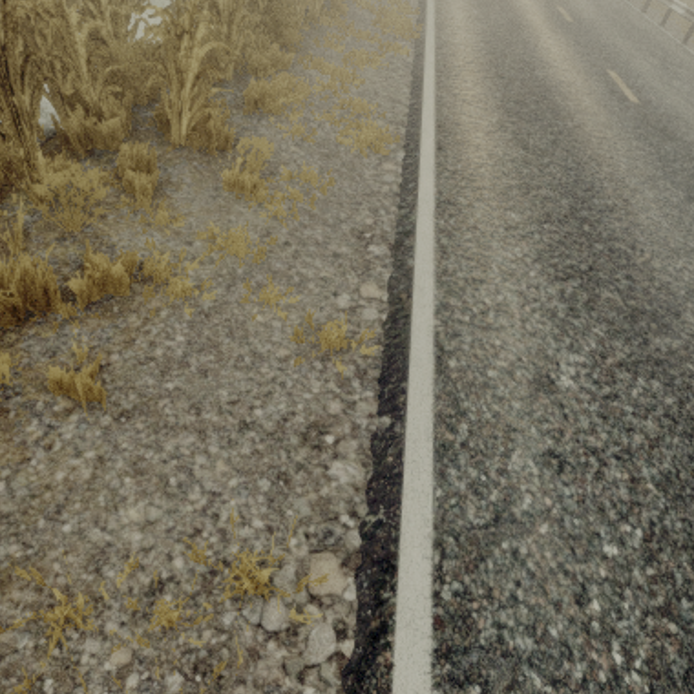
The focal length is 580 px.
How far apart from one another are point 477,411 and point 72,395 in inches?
98.9

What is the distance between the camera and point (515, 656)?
2.93m

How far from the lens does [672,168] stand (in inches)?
302

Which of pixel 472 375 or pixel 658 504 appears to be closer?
pixel 658 504

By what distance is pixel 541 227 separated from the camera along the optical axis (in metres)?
5.81

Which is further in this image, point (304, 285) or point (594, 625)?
point (304, 285)

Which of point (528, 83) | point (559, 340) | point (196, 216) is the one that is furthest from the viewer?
point (528, 83)

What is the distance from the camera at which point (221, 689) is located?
108 inches

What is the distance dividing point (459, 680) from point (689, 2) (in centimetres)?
2599

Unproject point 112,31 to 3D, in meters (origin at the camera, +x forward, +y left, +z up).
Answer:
(6.35, 2.78, 3.72)

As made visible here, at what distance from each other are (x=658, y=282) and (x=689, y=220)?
1731 millimetres

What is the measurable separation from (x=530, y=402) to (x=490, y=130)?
187 inches

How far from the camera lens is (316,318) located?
4.48 m

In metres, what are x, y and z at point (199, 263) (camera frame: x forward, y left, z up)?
(4.62, 1.18, 0.69)

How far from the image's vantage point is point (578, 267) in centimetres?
539

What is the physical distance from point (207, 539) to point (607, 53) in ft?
43.1

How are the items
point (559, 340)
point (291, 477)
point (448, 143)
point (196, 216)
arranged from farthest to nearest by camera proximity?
point (448, 143), point (196, 216), point (559, 340), point (291, 477)

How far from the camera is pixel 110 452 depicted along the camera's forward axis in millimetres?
3350

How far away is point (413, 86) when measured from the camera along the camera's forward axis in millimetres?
8506

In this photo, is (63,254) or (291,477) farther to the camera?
(63,254)

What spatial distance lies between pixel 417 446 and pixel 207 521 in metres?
1.27

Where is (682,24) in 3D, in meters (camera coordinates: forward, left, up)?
(19.00, -11.63, 11.19)

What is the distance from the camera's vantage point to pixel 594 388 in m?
4.28
